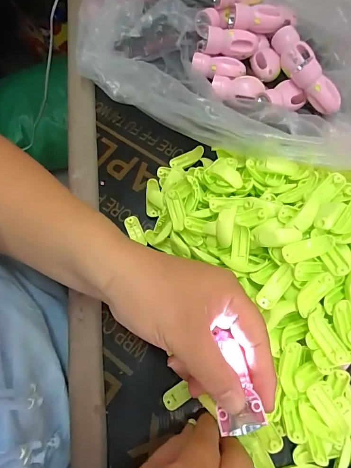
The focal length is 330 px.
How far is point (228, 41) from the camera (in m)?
0.389
